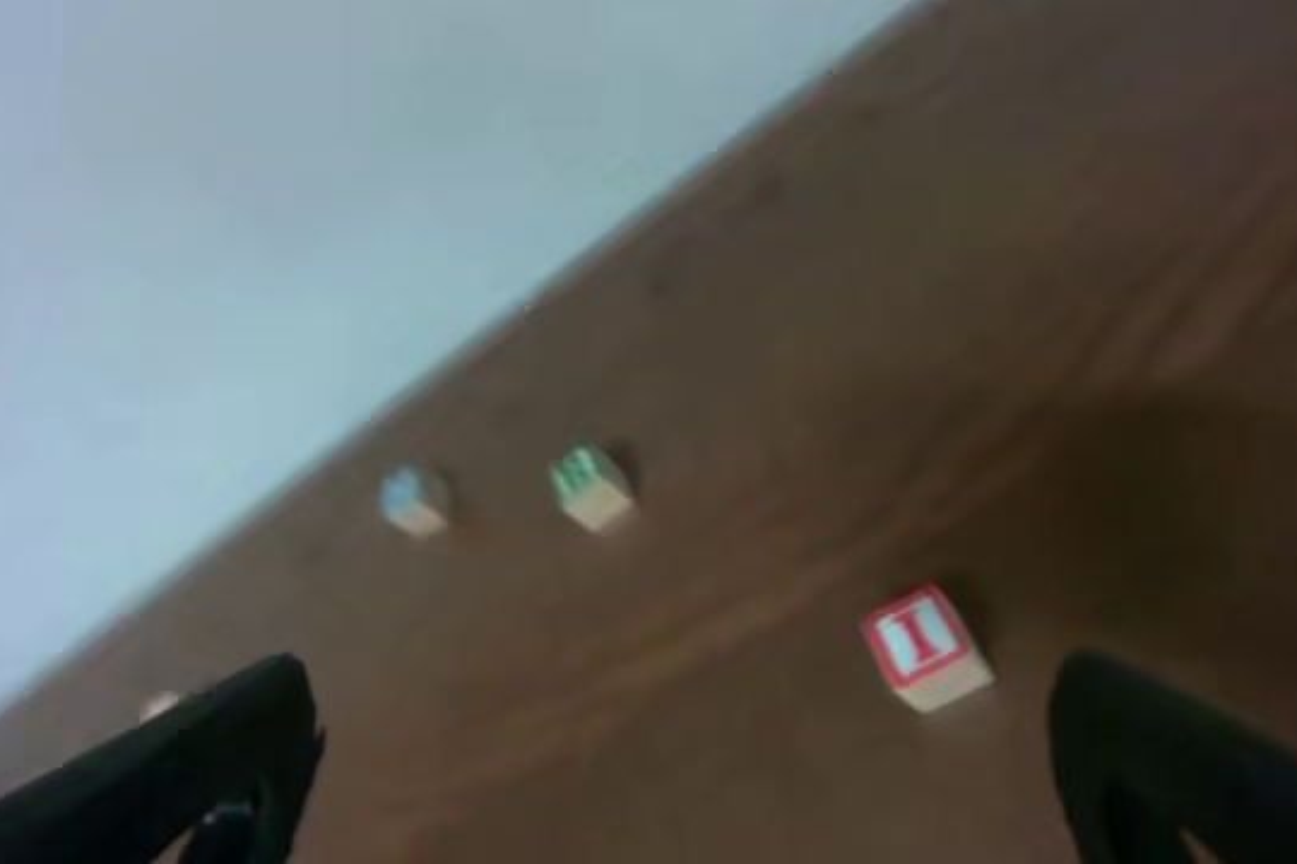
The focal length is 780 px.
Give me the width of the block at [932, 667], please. Around 3.3 centimeters, I'd say.
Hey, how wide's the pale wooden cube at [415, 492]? 5.0 centimeters, roughly.
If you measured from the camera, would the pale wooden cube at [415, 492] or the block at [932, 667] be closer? the block
